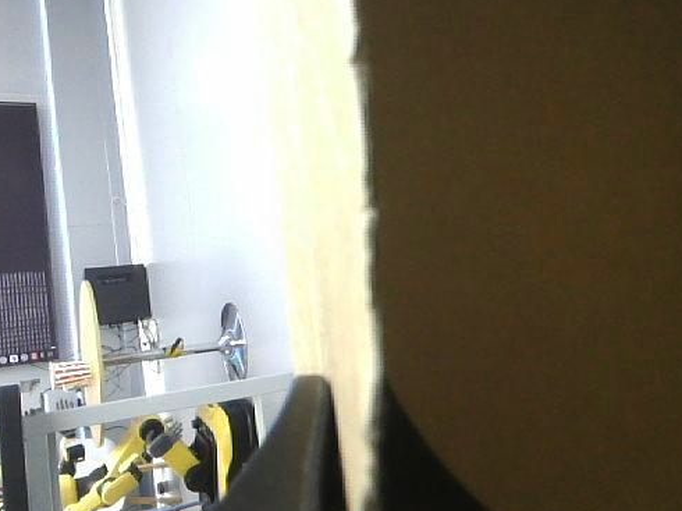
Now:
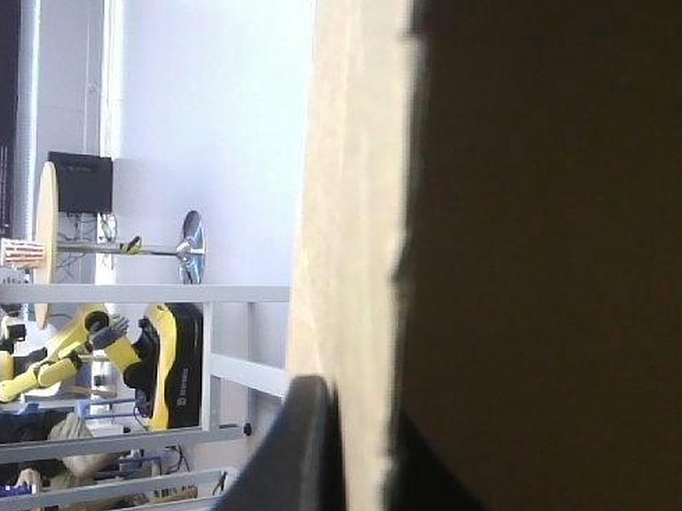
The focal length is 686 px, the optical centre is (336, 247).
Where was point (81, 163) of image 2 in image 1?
[116, 274]
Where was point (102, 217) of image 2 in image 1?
[143, 324]
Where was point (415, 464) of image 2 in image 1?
on the gripper
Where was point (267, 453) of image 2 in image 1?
on the gripper
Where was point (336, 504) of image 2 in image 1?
on the gripper
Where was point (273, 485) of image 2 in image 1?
on the gripper
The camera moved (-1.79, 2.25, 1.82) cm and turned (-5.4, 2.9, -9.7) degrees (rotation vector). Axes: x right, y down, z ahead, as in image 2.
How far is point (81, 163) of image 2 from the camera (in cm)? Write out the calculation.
Match in image 1: (116, 274)
Lens distortion: small
Without the rotation = (116, 274) rotated by (5.4, -2.9, 9.7) degrees = (80, 168)
Parallax in y = 168 - 163 = 5 px, too small to triangulate
Estimated depth ≈ 423.6 cm
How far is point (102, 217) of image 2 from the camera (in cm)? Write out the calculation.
Match in image 1: (143, 324)
Lens distortion: small
Without the rotation = (143, 324) rotated by (5.4, -2.9, 9.7) degrees = (101, 223)
Parallax in y = 223 - 217 = 6 px, too small to triangulate
Estimated depth ≈ 428.3 cm
